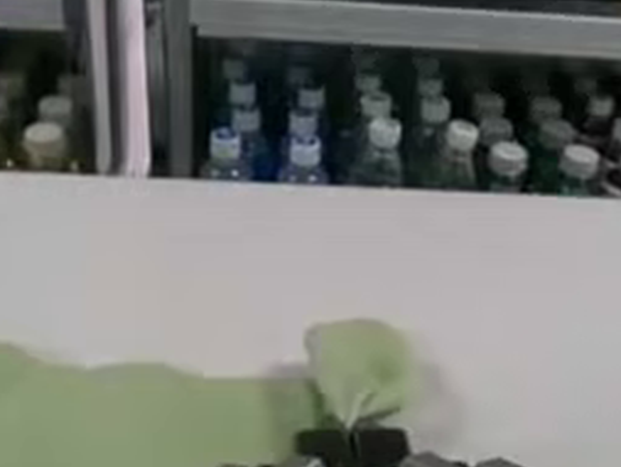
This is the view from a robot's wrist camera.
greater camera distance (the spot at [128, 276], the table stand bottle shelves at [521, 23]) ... the table stand bottle shelves at [521, 23]
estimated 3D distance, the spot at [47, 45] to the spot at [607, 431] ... 88.2 cm
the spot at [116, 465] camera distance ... 23.3 cm
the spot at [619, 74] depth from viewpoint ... 103.4 cm
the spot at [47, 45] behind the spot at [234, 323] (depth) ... 71.0 cm
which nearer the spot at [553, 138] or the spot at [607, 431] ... the spot at [607, 431]
